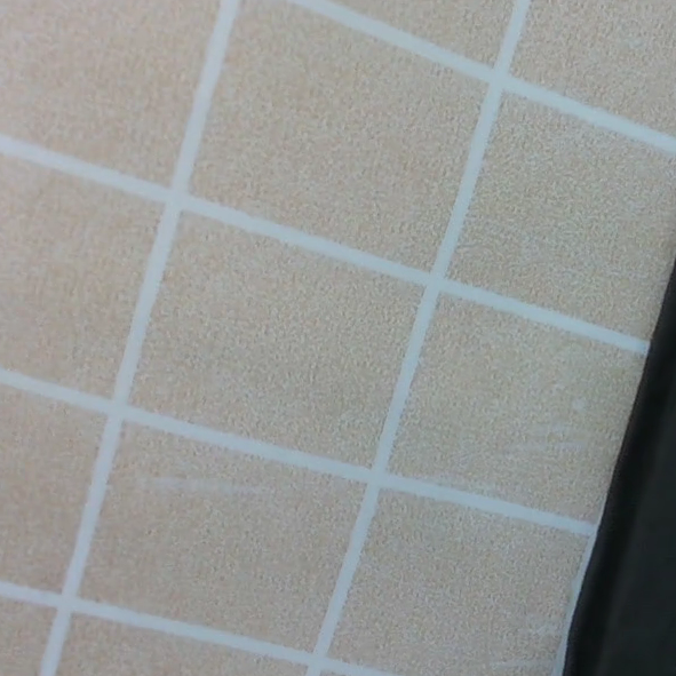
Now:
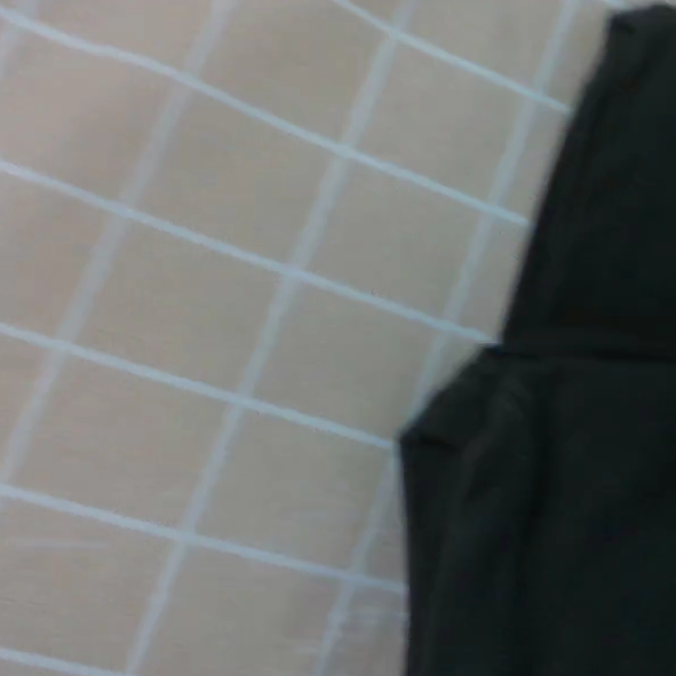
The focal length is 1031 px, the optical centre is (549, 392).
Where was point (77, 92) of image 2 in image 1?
out of view
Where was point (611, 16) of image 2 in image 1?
out of view
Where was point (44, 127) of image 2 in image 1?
out of view
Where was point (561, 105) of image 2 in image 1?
out of view
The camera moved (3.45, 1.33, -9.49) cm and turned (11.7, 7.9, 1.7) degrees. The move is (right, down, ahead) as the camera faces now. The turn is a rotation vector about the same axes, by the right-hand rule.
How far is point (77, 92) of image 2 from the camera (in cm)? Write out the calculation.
Same point in image 1: out of view, so can't triangulate
Depth by eye ≈ 28.8 cm
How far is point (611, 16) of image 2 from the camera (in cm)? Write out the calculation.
Same point in image 1: out of view, so can't triangulate
Depth by eye ≈ 34.3 cm
